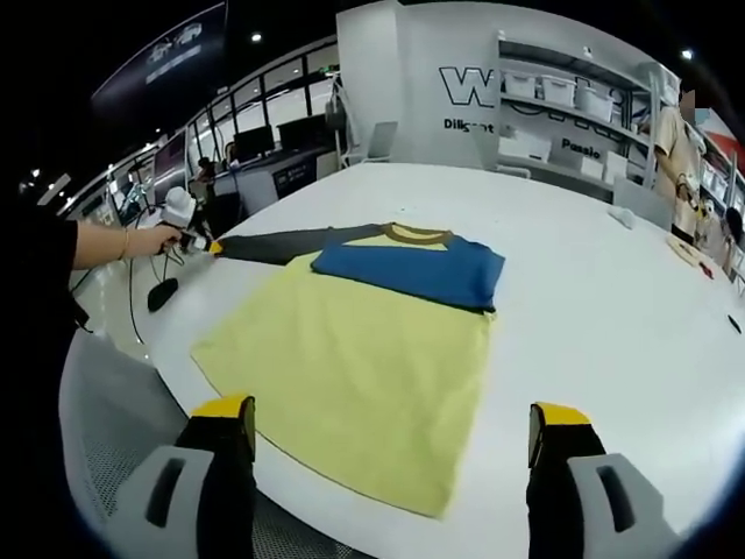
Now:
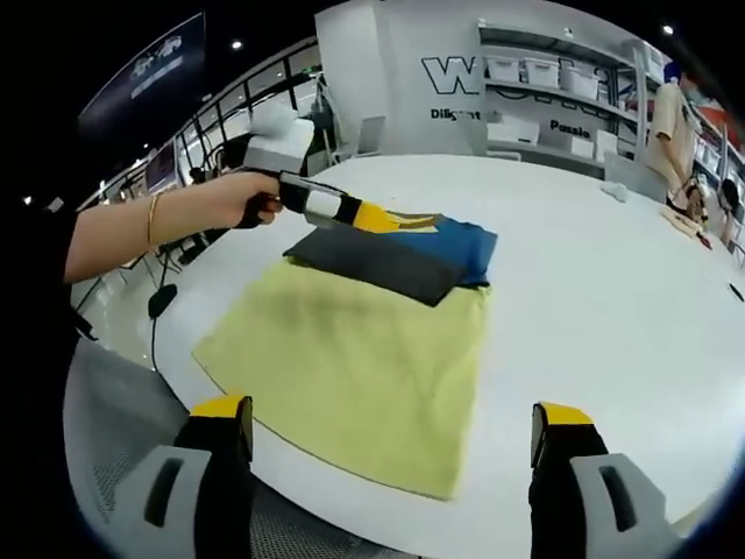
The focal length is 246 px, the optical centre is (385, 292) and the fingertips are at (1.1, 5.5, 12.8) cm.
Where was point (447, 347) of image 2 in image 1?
[449, 371]
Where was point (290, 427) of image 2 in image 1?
[286, 436]
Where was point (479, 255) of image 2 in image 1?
[486, 278]
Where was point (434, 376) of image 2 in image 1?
[434, 398]
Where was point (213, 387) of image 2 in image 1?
[210, 389]
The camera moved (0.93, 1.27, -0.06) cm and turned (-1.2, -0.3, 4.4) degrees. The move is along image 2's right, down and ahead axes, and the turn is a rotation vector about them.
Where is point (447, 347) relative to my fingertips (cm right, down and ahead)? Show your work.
In image 1: (449, 371)
Lens distortion: too large to triangulate
Estimated depth ≈ 23.7 cm
Right of the camera ≈ 6.2 cm
Down from the camera ≈ 5.6 cm
Offset = (right, down, depth) − fingertips = (6.2, 5.6, 23.7) − (1.1, 5.5, 12.8) = (5.1, 0.1, 10.9) cm
Would the fingertips close on that exact spot? no
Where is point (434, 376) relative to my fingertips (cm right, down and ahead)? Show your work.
In image 1: (434, 398)
Lens distortion: too large to triangulate
Estimated depth ≈ 21.6 cm
Right of the camera ≈ 4.6 cm
Down from the camera ≈ 7.9 cm
Offset = (right, down, depth) − fingertips = (4.6, 7.9, 21.6) − (1.1, 5.5, 12.8) = (3.5, 2.4, 8.8) cm
Would the fingertips close on that exact spot? no
